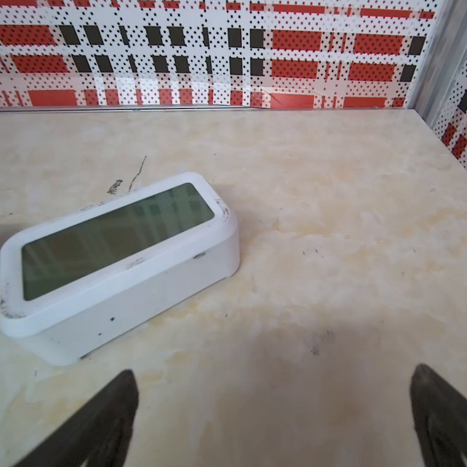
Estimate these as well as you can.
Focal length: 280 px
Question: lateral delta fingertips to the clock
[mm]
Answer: About 85 mm to the left.

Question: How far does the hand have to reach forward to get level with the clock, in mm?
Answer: About 68 mm along the axis.

